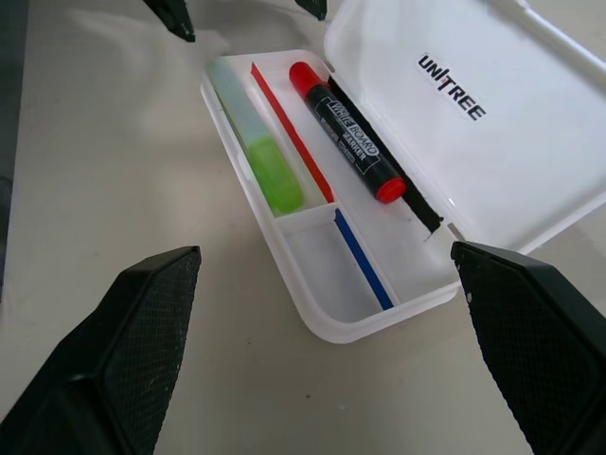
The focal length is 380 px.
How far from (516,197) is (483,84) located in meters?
0.059

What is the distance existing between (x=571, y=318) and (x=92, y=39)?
1.121ft

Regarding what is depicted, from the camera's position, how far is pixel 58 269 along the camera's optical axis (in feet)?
0.577

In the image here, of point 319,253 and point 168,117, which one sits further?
point 168,117

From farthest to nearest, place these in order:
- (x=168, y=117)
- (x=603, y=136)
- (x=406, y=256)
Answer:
(x=168, y=117), (x=406, y=256), (x=603, y=136)

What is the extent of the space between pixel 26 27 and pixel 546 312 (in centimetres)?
36.2

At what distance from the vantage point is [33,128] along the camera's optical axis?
0.226 m

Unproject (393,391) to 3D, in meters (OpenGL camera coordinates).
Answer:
(0.041, -0.071, -0.159)

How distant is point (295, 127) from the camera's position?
0.241 metres

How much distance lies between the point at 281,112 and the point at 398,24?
8.7 centimetres

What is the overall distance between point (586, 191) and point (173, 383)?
173 mm

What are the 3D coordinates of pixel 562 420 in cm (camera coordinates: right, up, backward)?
(4.3, -3.2, -6.0)

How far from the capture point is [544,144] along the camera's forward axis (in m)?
0.165

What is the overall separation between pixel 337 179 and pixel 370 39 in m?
0.098

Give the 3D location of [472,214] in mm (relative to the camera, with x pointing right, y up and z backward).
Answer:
(89, 6, -189)

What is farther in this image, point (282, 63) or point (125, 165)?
point (282, 63)

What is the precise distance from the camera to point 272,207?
19.6cm

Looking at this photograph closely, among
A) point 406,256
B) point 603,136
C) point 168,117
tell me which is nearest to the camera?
point 603,136

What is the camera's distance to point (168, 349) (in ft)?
0.255

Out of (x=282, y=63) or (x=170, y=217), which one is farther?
(x=282, y=63)

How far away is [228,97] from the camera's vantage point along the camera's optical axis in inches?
9.15

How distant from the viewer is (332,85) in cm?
25.5

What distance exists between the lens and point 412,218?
0.688ft
